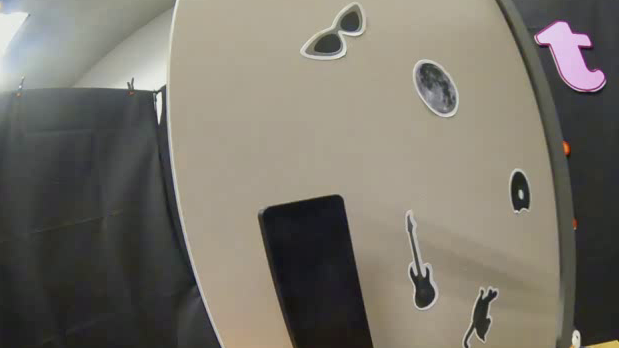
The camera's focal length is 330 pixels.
What's the camera's distance to point (592, 160) in mm? Format: JSON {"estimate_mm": 615}
Let me know whether point (567, 42) is farther from the camera than 300 millimetres. Format: JSON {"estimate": true}
Please report the distance between the lens and point (586, 318). (Unit: mm) Format: JSON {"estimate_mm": 572}
